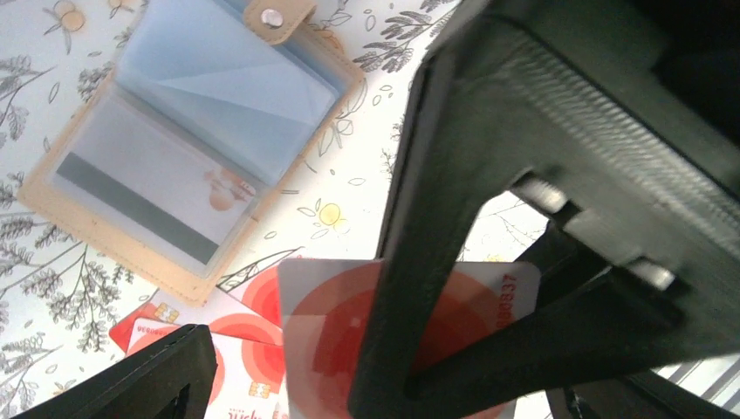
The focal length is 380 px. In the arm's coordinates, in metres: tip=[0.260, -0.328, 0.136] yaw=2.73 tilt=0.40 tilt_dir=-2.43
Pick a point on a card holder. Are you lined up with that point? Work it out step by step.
Card holder: at (165, 168)
Where the gripper would land: (378, 345)
Error right in the image ≈ -0.091 m
Error up in the image ≈ 0.048 m
Image right, in the arm's axes = (cos(yaw), sin(yaw)) = (cos(2.73), sin(2.73)) = (-0.916, 0.400)
Image up, in the arm's axes = (-sin(yaw), cos(yaw)) = (-0.400, -0.916)
Move = error right × image right + error up × image up = -0.091 × (-0.916, 0.400) + 0.048 × (-0.400, -0.916) = (0.064, -0.080) m
Goal = tip + move = (0.260, -0.328) + (0.064, -0.080) = (0.324, -0.408) m
Distance to move = √(0.064² + (-0.080)²) = 0.102 m
Lined up (within 0.02 m)? 0.102 ≥ 0.02, so no
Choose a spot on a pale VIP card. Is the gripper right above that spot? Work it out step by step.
Pale VIP card: at (327, 287)
Where the gripper would land: (378, 345)
Error right in the image ≈ -0.013 m
Error up in the image ≈ 0.019 m
Image right, in the arm's axes = (cos(yaw), sin(yaw)) = (cos(2.73), sin(2.73)) = (-0.916, 0.400)
Image up, in the arm's axes = (-sin(yaw), cos(yaw)) = (-0.400, -0.916)
Move = error right × image right + error up × image up = -0.013 × (-0.916, 0.400) + 0.019 × (-0.400, -0.916) = (0.004, -0.023) m
Goal = tip + move = (0.260, -0.328) + (0.004, -0.023) = (0.264, -0.351) m
Distance to move = √(0.004² + (-0.023)²) = 0.023 m
Lined up (within 0.02 m)? 0.023 ≥ 0.02, so no
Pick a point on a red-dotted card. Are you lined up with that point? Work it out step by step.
Red-dotted card: at (232, 320)
Where the gripper would land: (378, 345)
Error right in the image ≈ -0.062 m
Error up in the image ≈ -0.038 m, after correcting for the viewing angle (in raw pixels, the point is above the landing spot)
Image right, in the arm's axes = (cos(yaw), sin(yaw)) = (cos(2.73), sin(2.73)) = (-0.916, 0.400)
Image up, in the arm's axes = (-sin(yaw), cos(yaw)) = (-0.400, -0.916)
Move = error right × image right + error up × image up = -0.062 × (-0.916, 0.400) + (-0.038) × (-0.400, -0.916) = (0.072, 0.010) m
Goal = tip + move = (0.260, -0.328) + (0.072, 0.010) = (0.332, -0.318) m
Distance to move = √(0.072² + 0.010²) = 0.073 m
Lined up (within 0.02 m)? 0.073 ≥ 0.02, so no
